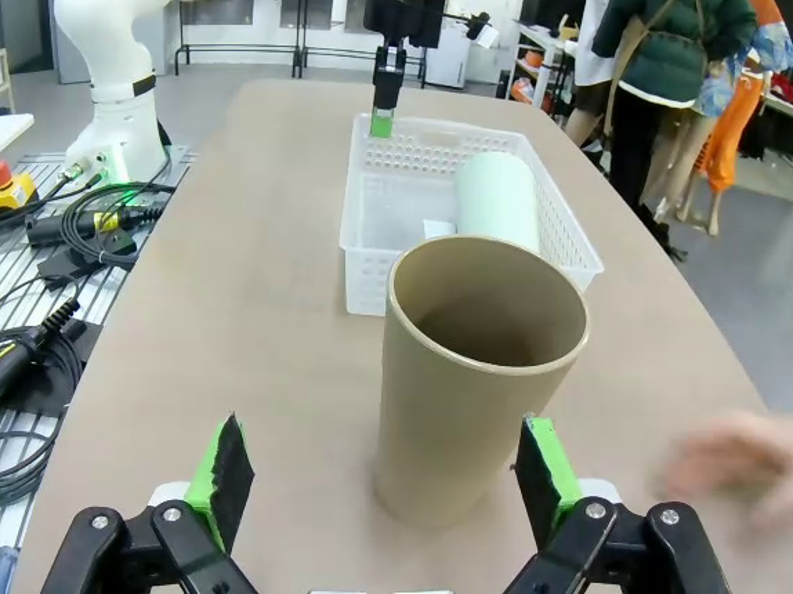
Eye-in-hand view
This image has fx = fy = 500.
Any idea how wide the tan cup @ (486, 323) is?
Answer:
7.3 cm
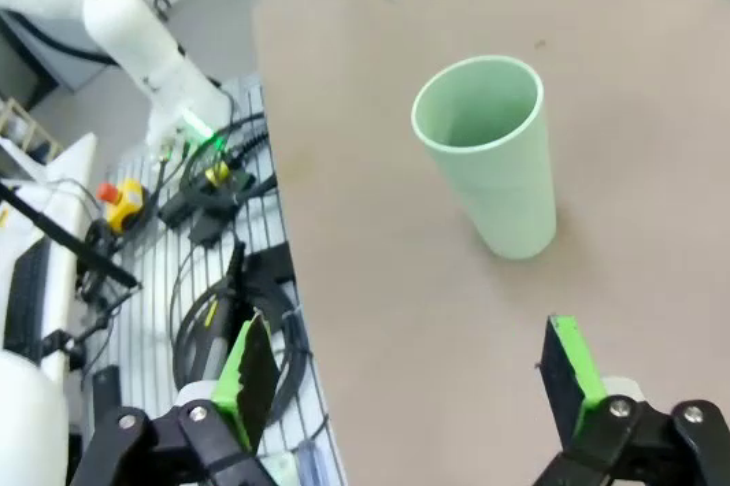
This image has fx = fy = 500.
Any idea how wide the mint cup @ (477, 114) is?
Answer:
7.4 cm
